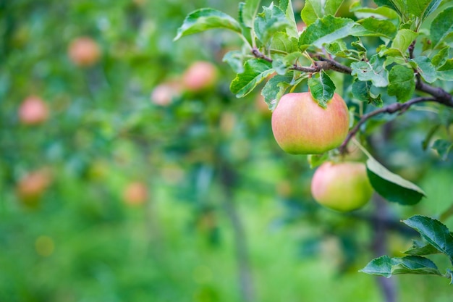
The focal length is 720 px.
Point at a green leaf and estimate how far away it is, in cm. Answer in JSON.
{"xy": [401, 266], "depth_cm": 64.3}
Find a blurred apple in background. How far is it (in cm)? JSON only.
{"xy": [341, 185], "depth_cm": 80.9}
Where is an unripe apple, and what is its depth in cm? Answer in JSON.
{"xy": [309, 124], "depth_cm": 67.0}
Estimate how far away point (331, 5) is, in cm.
68.0
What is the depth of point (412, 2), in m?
0.65
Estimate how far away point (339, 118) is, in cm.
67.9
